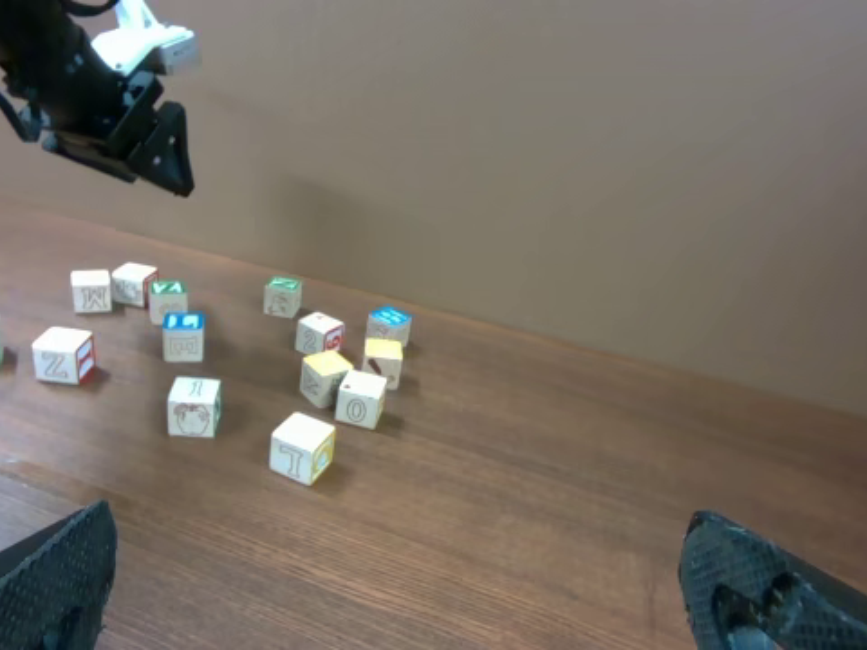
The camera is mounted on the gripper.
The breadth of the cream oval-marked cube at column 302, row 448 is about 41 mm.
